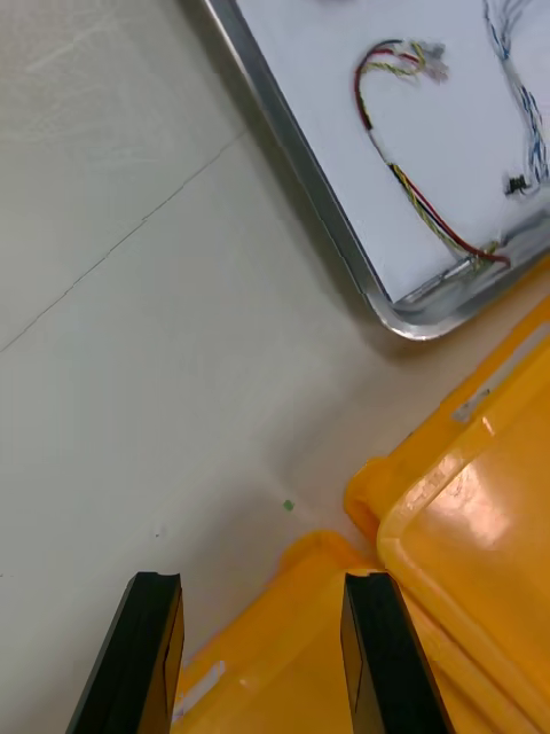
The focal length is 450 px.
- the spot at pixel (x=211, y=507) distance from lens (millimeters): 282
- the spot at pixel (x=288, y=567) z-depth (millimeters): 294
- range to the spot at pixel (x=421, y=555) (millimeters): 319
- sensor-to-spot at pixel (x=52, y=655) distance (millimeters): 271
- the spot at pixel (x=470, y=330) z distance from camera (millimeters): 311
- the spot at pixel (x=508, y=350) distance to camera (millimeters): 295
